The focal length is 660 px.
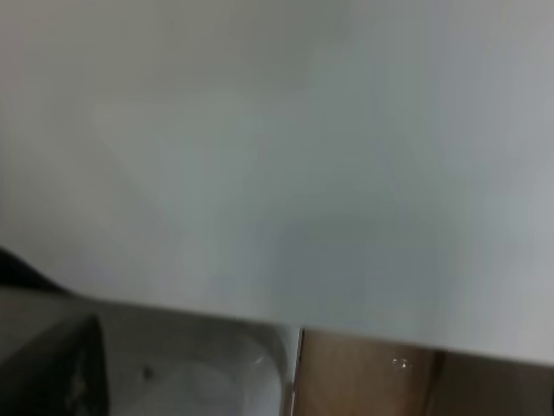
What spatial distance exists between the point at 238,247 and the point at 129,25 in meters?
0.095

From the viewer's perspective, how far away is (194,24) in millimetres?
246

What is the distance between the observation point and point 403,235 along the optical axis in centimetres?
26.3

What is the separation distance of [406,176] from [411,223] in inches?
0.77

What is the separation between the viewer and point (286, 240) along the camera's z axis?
26.9 centimetres

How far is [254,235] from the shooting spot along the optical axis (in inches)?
10.63

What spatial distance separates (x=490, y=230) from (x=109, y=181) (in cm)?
15.2

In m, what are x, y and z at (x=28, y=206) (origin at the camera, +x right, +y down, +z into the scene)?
(-0.101, -0.001, 0.277)

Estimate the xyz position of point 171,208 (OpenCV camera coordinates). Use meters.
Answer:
(-0.042, 0.000, 0.270)

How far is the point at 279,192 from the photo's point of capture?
0.263m

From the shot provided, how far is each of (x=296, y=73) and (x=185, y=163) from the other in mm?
57

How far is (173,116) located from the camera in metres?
0.258

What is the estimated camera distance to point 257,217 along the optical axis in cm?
26.7

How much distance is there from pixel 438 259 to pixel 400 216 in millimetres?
24

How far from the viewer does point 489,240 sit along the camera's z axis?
260mm

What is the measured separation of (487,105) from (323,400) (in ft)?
0.518

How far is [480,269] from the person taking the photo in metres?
0.264

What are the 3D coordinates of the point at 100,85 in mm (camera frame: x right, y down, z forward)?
(-67, -47, 257)
